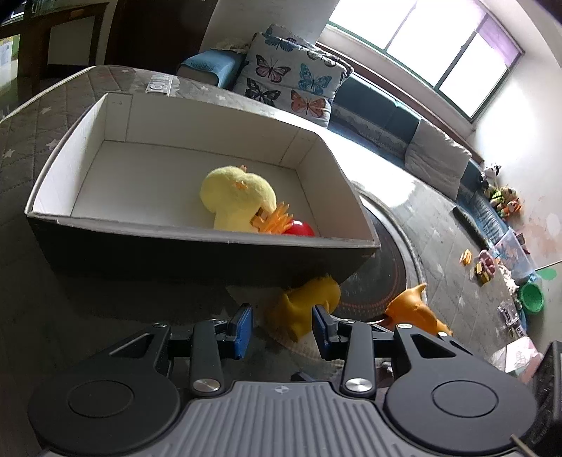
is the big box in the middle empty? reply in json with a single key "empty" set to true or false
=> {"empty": false}
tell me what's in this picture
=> a black gripper reaches over a dark surface toward an open box with yellow and orange items in it, with more small things nearby and a blue sofa with cushions under a window in the background.
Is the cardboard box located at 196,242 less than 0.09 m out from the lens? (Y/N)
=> N
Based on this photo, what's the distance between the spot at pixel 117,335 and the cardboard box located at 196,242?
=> 0.095 m
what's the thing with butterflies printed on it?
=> a cushion
